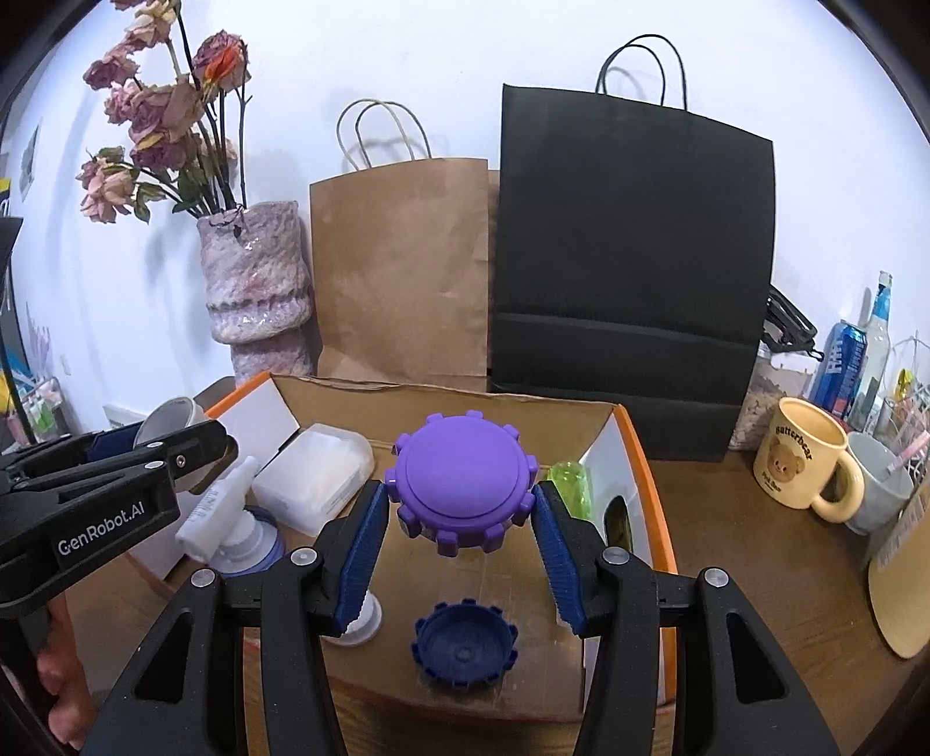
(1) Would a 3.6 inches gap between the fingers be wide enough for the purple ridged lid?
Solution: Yes
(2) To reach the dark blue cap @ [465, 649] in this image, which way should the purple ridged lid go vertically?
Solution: Down
